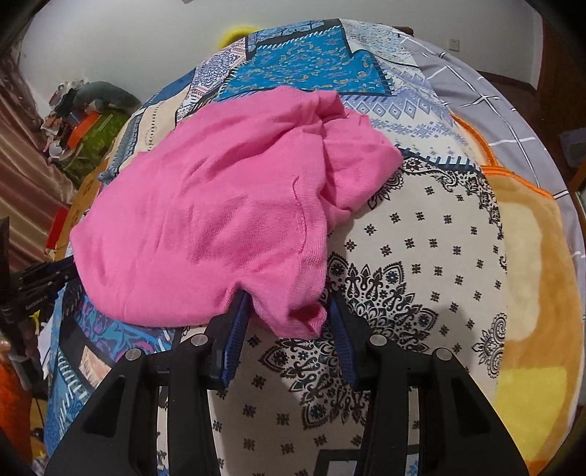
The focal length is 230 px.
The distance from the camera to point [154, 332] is 13 cm.
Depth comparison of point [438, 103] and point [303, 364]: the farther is point [438, 103].
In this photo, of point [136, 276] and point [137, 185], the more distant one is point [137, 185].
